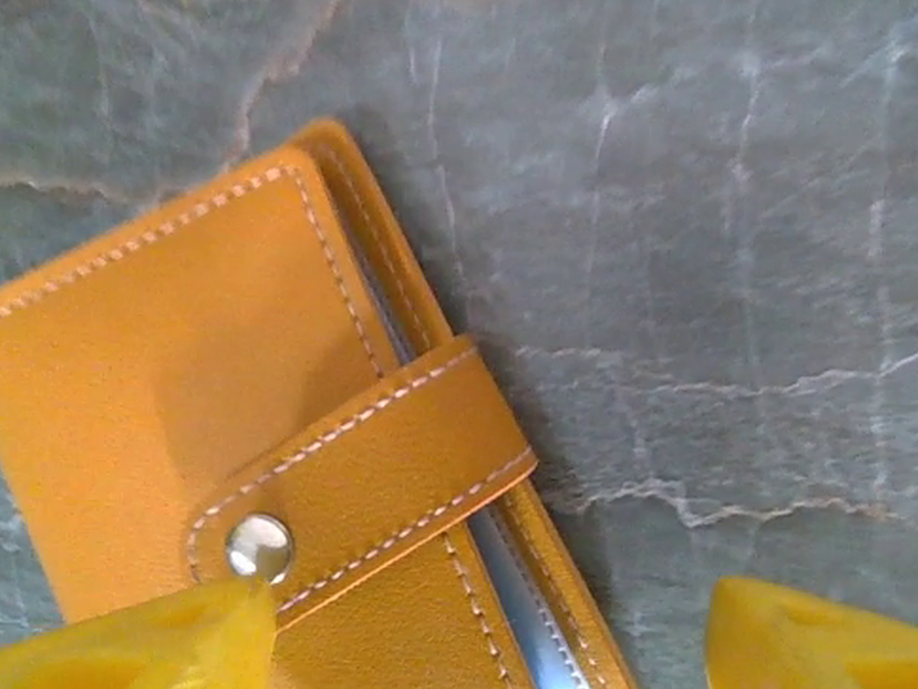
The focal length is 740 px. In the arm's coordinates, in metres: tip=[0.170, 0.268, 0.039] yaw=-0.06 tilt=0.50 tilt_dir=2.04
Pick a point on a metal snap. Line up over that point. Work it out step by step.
Metal snap: at (260, 546)
Going straight down, the gripper lands at: (522, 569)
Offset right in the image ~ -0.032 m
Offset up in the image ~ 0.007 m
Image right, in the arm's axes = (cos(yaw), sin(yaw)) = (cos(-0.06), sin(-0.06)) = (0.998, -0.060)
Image up, in the arm's axes = (-sin(yaw), cos(yaw)) = (0.060, 0.998)
Move = offset right * image right + offset up * image up = -0.032 * (0.998, -0.060) + 0.007 * (0.060, 0.998) = (-0.032, 0.009) m
Target = tip + move = (0.170, 0.268) + (-0.032, 0.009) = (0.138, 0.277) m
Length of the move = sqrt((-0.032)**2 + 0.009**2) = 0.033 m
Lined up before moving (within 0.02 m)? 0.033 >= 0.02, so no
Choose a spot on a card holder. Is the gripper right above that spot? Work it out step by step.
Card holder: at (163, 379)
Going straight down, the gripper lands at: (522, 569)
Offset right in the image ~ -0.052 m
Offset up in the image ~ 0.029 m
Image right, in the arm's axes = (cos(yaw), sin(yaw)) = (cos(-0.06), sin(-0.06)) = (0.998, -0.060)
Image up, in the arm's axes = (-sin(yaw), cos(yaw)) = (0.060, 0.998)
Move = offset right * image right + offset up * image up = -0.052 * (0.998, -0.060) + 0.029 * (0.060, 0.998) = (-0.050, 0.032) m
Target = tip + move = (0.170, 0.268) + (-0.050, 0.032) = (0.120, 0.300) m
Length of the move = sqrt((-0.050)**2 + 0.032**2) = 0.059 m
Lined up (within 0.02 m)? 0.059 >= 0.02, so no
